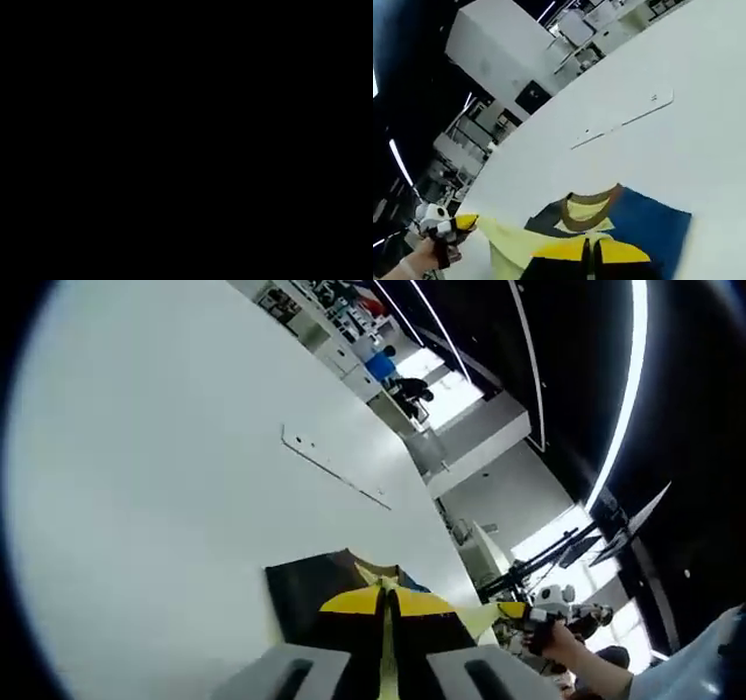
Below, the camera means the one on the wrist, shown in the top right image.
Estimate the distance between the camera and the thin strip near (623, 119).
42.3 cm

Compute the depth of the garment near (642, 227) in camera coordinates.
20.8 cm

Where along the depth axis is the spot at (436, 154), counting from the camera?
555.6 cm

Estimate the distance between the camera and the spot at (485, 93).
362.4 cm

The spot at (664, 237) and the spot at (491, 29): which one is nearer to the camera?
the spot at (664, 237)

If you measured from the camera, would the spot at (525, 101) or the spot at (744, 259) be closer?
the spot at (744, 259)

How far is the spot at (739, 212) from where the picture was taken?
13.3 cm

Say how far the garment near (642, 227) is from the thin strip near (623, 119).
25.9 cm

